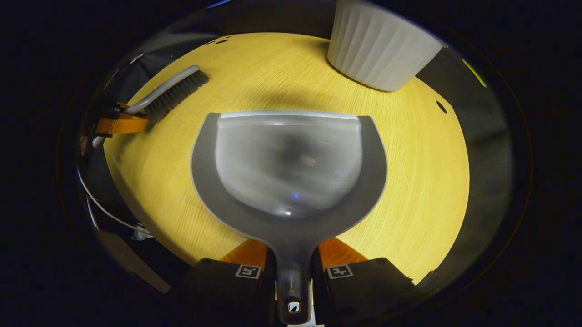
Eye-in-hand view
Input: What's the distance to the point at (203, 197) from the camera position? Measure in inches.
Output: Close to 4.5in.
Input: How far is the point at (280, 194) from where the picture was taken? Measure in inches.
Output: Its depth is about 6.2in.
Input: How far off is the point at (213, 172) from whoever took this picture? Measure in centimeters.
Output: It's roughly 15.1cm from the lens.
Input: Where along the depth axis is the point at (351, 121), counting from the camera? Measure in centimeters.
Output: Approximately 17.6cm.
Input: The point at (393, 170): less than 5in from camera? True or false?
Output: False.
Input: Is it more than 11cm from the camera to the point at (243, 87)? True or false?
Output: True.
